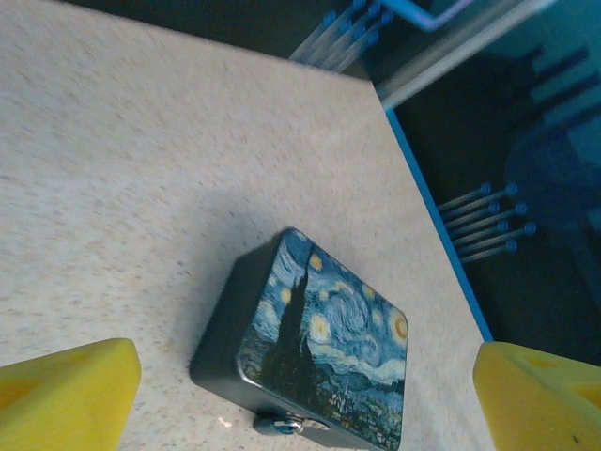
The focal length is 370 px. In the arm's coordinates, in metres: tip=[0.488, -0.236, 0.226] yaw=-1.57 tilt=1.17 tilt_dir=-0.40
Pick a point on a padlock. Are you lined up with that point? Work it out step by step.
Padlock: at (282, 426)
Spot straight below the gripper: (81, 406)
Offset right in the picture ≈ 0.138 m
Offset up in the picture ≈ -0.007 m
Picture right, in the arm's axes = (cos(yaw), sin(yaw)) = (cos(-1.57), sin(-1.57)) = (0.001, -1.000)
Picture up, in the arm's axes = (-sin(yaw), cos(yaw)) = (1.000, 0.001)
Move = offset right × picture right + offset up × picture up = 0.138 × (0.001, -1.000) + (-0.007) × (1.000, 0.001) = (-0.007, -0.138) m
New position = tip + move = (0.488, -0.236) + (-0.007, -0.138) = (0.481, -0.374) m
Distance to move = √((-0.007)² + (-0.138)²) = 0.138 m
Lined up (within 0.02 m)? 0.138 ≥ 0.02, so no
